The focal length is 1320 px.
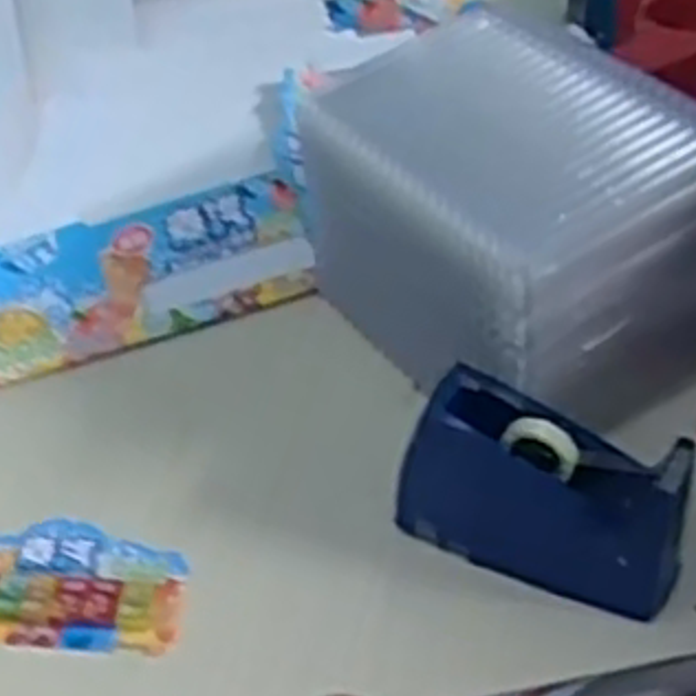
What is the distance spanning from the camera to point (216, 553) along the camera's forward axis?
2.302 ft

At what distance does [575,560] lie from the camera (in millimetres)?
652

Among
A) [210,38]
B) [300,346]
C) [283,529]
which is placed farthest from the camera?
[210,38]

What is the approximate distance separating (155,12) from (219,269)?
21.3 centimetres

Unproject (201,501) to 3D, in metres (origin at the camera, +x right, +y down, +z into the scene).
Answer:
(-0.081, 0.084, 0.729)

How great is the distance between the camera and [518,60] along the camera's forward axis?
745mm

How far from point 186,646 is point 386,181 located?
25.7 centimetres

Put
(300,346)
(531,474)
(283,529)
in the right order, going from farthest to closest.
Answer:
(300,346) > (283,529) > (531,474)

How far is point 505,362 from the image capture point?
680 millimetres

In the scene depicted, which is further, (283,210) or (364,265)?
(283,210)

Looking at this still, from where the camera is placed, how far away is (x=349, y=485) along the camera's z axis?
2.407 ft

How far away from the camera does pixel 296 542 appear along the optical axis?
709mm

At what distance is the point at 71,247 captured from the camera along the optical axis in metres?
0.824

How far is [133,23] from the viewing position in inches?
35.97

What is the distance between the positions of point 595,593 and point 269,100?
16.21 inches

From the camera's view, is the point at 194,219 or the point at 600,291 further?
the point at 194,219

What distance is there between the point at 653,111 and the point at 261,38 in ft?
1.074

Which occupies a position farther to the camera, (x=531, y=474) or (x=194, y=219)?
(x=194, y=219)

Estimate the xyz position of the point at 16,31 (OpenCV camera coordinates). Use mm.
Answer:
(-231, -221, 898)

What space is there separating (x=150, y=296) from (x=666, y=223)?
321 mm

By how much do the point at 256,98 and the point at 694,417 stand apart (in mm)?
359

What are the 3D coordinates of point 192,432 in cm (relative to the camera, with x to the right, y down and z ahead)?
(-9.0, 4.9, 76.6)

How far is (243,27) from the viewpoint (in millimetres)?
921
